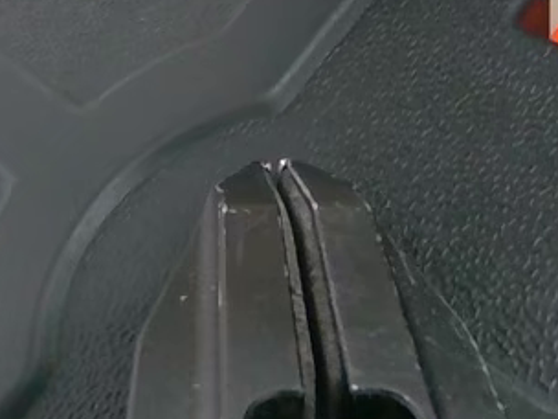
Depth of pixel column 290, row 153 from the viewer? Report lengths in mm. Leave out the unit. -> 116
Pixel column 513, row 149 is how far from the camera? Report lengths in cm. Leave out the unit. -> 10.6
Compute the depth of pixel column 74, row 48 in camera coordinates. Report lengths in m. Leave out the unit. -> 0.139
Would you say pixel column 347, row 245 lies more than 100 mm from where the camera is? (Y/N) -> N
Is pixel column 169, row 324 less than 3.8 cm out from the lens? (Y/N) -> N
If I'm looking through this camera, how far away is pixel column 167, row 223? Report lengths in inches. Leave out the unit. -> 4.4
